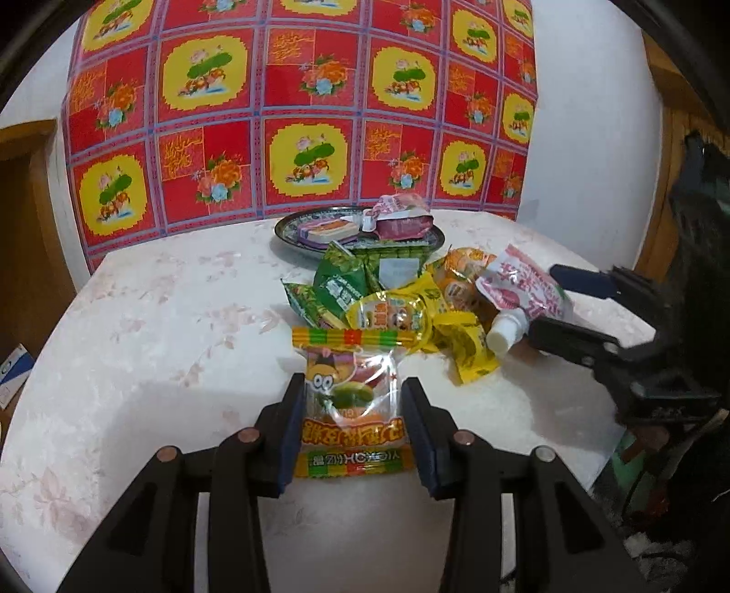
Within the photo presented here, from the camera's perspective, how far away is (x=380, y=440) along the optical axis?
0.096 metres

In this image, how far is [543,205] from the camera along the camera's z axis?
23.65 inches

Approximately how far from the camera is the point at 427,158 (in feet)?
1.372

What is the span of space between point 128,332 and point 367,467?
0.182 m

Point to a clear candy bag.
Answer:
[349, 397]

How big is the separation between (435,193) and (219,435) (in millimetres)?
496

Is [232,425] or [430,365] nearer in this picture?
[232,425]

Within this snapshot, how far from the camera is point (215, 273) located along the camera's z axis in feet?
0.745

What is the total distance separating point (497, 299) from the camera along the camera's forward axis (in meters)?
0.154

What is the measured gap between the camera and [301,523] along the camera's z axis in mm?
78

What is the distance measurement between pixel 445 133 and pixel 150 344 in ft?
1.673

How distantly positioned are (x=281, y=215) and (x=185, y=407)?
1.092 ft

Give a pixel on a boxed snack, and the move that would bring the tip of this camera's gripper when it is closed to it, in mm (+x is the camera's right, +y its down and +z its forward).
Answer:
(326,231), offset (-26, -112, 131)

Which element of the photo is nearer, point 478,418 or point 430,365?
point 478,418

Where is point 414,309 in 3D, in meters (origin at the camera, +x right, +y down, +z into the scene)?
(0.034, -0.001, 0.155)

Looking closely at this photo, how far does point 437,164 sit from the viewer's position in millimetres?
431

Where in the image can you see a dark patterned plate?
(292,233)

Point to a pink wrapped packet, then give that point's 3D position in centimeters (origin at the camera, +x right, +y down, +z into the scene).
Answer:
[404,219], at (5.2, -9.4, 27.4)

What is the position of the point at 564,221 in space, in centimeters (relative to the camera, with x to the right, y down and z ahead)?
(68.8, -29.1, 68.4)

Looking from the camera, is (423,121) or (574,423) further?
(423,121)

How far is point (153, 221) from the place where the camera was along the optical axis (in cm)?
30.5
